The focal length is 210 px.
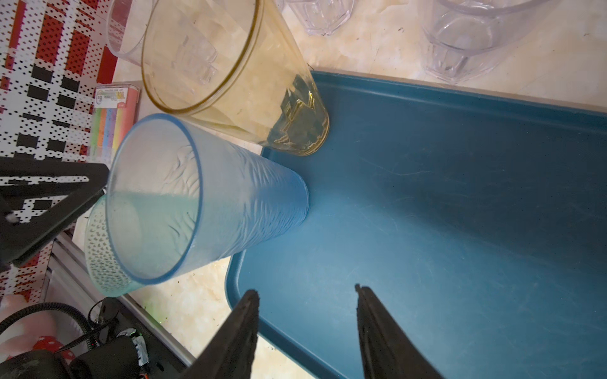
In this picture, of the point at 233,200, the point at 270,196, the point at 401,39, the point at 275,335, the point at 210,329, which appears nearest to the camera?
the point at 233,200

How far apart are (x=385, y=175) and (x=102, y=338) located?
483 mm

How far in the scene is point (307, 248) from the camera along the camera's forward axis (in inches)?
8.85

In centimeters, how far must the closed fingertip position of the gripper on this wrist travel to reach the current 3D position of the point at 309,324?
14.8

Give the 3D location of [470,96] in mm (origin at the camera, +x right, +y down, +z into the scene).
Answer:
(138, -70, 176)

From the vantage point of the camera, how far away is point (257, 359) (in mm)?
240

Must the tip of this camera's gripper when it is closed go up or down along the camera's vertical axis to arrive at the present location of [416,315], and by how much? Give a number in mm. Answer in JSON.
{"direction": "down", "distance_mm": 54}

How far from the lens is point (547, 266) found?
0.155 m

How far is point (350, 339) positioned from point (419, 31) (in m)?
0.282

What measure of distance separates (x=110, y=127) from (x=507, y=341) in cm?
55.8

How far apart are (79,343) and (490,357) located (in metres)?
0.582

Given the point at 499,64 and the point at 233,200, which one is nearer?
the point at 233,200

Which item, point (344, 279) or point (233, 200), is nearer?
point (233, 200)

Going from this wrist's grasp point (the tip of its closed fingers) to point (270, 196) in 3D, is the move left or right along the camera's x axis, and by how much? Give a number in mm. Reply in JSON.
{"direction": "left", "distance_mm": 25}

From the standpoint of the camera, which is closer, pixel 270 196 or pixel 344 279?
pixel 270 196

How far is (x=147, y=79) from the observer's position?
0.123 metres

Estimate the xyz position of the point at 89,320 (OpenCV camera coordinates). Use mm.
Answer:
(-369, 213, 364)

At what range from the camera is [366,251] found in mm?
203

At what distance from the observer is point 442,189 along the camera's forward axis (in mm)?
183

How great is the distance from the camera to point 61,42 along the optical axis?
375 mm

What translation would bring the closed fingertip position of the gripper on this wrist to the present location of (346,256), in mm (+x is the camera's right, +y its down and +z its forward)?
(41, 14, 114)

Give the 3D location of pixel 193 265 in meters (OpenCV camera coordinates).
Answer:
(-0.057, 0.037, 0.107)

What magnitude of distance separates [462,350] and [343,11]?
0.317 meters

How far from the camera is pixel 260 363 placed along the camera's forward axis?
0.239 metres

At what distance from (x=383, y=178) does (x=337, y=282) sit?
0.106m

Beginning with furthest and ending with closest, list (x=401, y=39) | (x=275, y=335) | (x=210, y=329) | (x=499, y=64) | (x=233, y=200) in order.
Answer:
1. (x=210, y=329)
2. (x=275, y=335)
3. (x=401, y=39)
4. (x=499, y=64)
5. (x=233, y=200)

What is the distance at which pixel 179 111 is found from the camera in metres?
0.106
